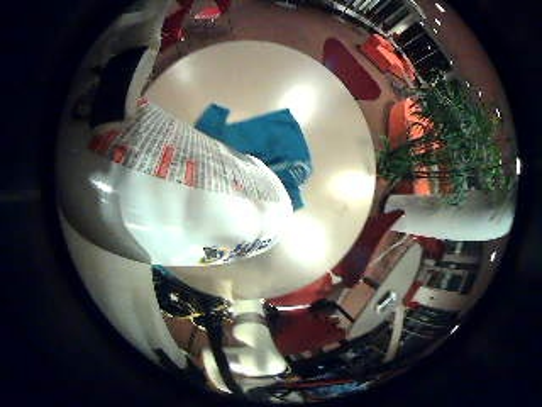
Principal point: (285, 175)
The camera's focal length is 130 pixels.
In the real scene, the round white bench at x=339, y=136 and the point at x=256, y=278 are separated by 53.7 cm, point to point.
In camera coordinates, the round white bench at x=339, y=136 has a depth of 43.7 cm.
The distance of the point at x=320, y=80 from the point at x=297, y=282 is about 74.9 cm.
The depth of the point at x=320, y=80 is 45.7 cm.
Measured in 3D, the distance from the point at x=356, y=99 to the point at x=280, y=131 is 67.9 cm.
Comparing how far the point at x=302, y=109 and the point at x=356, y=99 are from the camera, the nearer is the point at x=302, y=109.
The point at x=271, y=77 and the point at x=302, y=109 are 16.5 cm apart.
